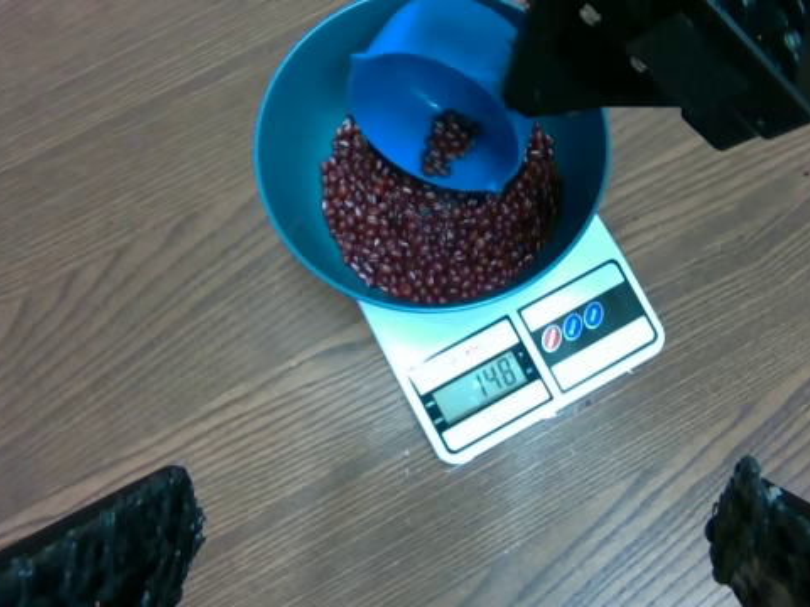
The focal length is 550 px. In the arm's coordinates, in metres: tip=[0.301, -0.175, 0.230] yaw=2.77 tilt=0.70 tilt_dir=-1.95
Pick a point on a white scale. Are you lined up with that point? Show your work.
White scale: at (500, 361)
Going straight down, the gripper lands at: (459, 457)
Gap right in the image ≈ 0.023 m
Gap up in the image ≈ 0.054 m
Image right, in the arm's axes = (cos(yaw), sin(yaw)) = (cos(2.77), sin(2.77)) = (-0.932, 0.363)
Image up, in the arm's axes = (-sin(yaw), cos(yaw)) = (-0.363, -0.932)
Move = gap right × image right + gap up × image up = 0.023 × (-0.932, 0.363) + 0.054 × (-0.363, -0.932) = (-0.041, -0.042) m
New position = tip + move = (0.301, -0.175) + (-0.041, -0.042) = (0.260, -0.217) m
Distance to move = √((-0.041)² + (-0.042)²) = 0.059 m
Lined up (within 0.02 m)? 0.059 ≥ 0.02, so no
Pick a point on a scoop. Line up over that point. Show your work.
Scoop: at (409, 90)
Going straight down, the gripper lands at: (459, 457)
Gap right in the image ≈ -0.026 m
Gap up in the image ≈ 0.171 m
Image right, in the arm's axes = (cos(yaw), sin(yaw)) = (cos(2.77), sin(2.77)) = (-0.932, 0.363)
Image up, in the arm's axes = (-sin(yaw), cos(yaw)) = (-0.363, -0.932)
Move = gap right × image right + gap up × image up = -0.026 × (-0.932, 0.363) + 0.171 × (-0.363, -0.932) = (-0.038, -0.169) m
New position = tip + move = (0.301, -0.175) + (-0.038, -0.169) = (0.263, -0.344) m
Distance to move = √((-0.038)² + (-0.169)²) = 0.173 m
Lined up before the move (within 0.02 m)? 0.173 ≥ 0.02, so no
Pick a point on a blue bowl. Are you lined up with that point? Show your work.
Blue bowl: at (304, 107)
Going straight down, the gripper lands at: (459, 457)
Gap right in the image ≈ -0.085 m
Gap up in the image ≈ 0.178 m
Image right, in the arm's axes = (cos(yaw), sin(yaw)) = (cos(2.77), sin(2.77)) = (-0.932, 0.363)
Image up, in the arm's axes = (-sin(yaw), cos(yaw)) = (-0.363, -0.932)
Move = gap right × image right + gap up × image up = -0.085 × (-0.932, 0.363) + 0.178 × (-0.363, -0.932) = (0.015, -0.197) m
New position = tip + move = (0.301, -0.175) + (0.015, -0.197) = (0.316, -0.372) m
Distance to move = √(0.015² + (-0.197)²) = 0.198 m
Lined up (within 0.02 m)? 0.198 ≥ 0.02, so no
